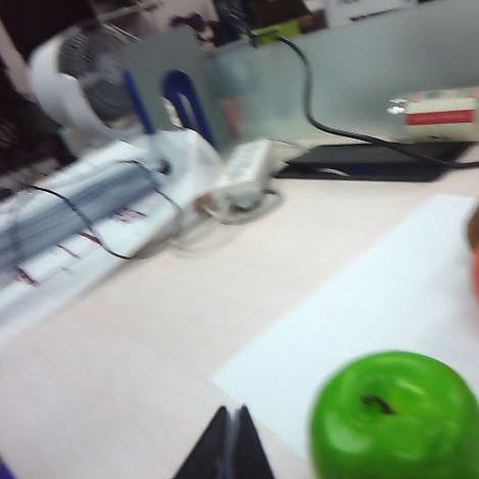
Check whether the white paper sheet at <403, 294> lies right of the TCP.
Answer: yes
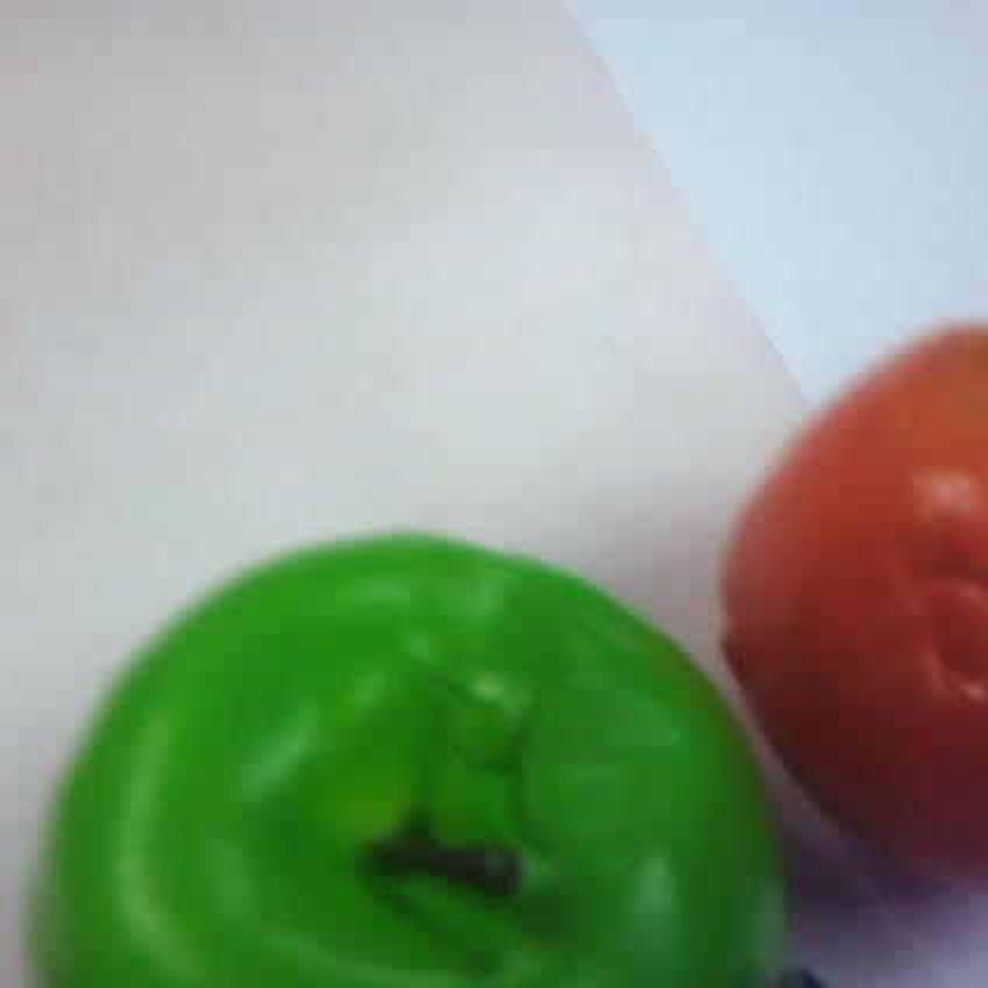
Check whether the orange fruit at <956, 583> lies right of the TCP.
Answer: yes
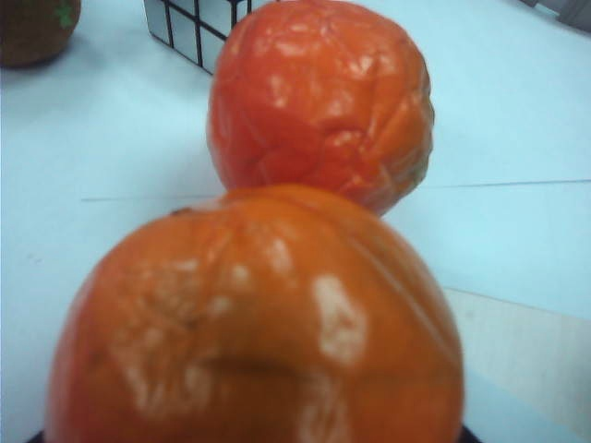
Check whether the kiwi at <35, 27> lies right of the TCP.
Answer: no
